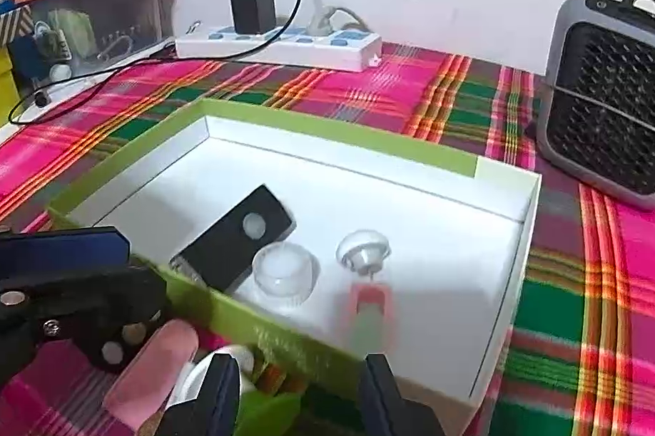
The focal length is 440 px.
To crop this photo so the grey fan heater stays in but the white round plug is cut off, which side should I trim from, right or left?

left

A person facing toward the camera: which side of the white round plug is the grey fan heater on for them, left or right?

left

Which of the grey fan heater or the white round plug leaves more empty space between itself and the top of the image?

the white round plug

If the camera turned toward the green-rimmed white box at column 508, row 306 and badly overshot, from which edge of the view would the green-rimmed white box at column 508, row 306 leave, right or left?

left

